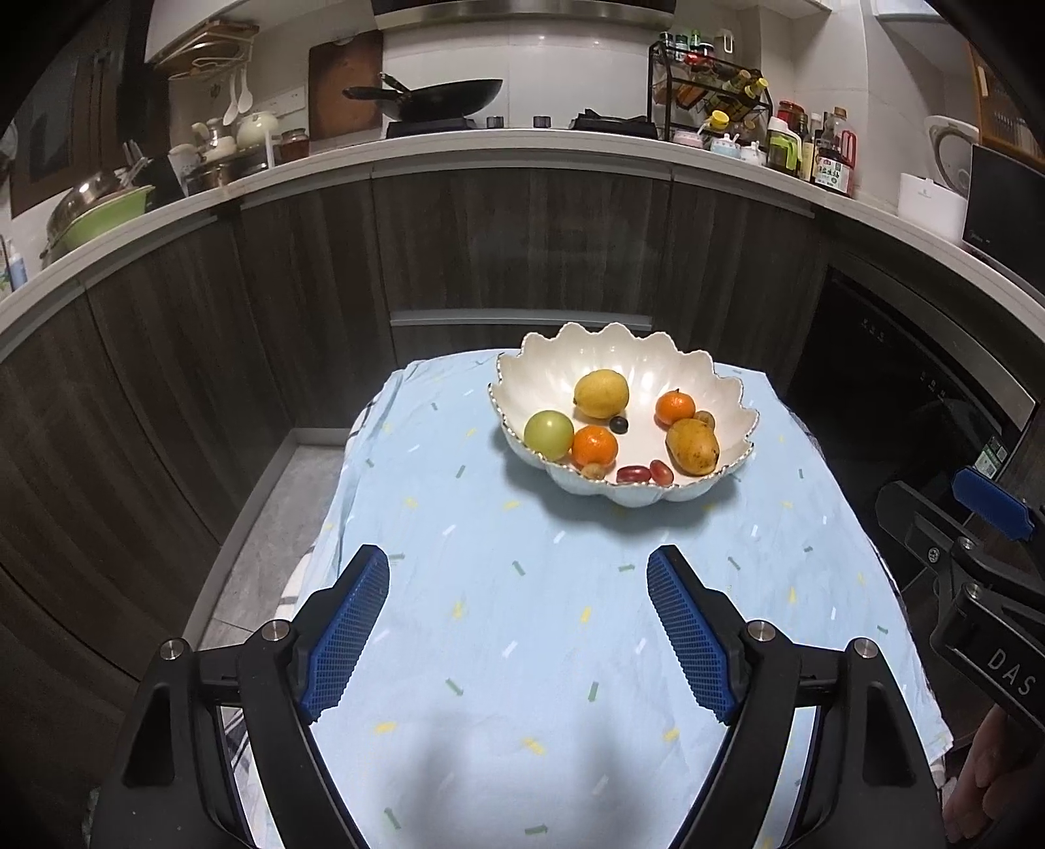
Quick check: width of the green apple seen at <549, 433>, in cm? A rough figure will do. Roughly 5 centimeters.
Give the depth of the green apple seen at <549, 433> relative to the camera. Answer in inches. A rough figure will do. Around 14 inches.
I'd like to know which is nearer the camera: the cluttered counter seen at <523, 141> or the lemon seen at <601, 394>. The lemon is closer.
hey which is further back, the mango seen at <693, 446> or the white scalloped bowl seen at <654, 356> The white scalloped bowl is more distant.
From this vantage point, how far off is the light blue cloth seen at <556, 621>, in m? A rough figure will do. 0.28 meters from the camera.
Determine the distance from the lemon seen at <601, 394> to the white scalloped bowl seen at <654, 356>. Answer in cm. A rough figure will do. I get 12 centimeters.
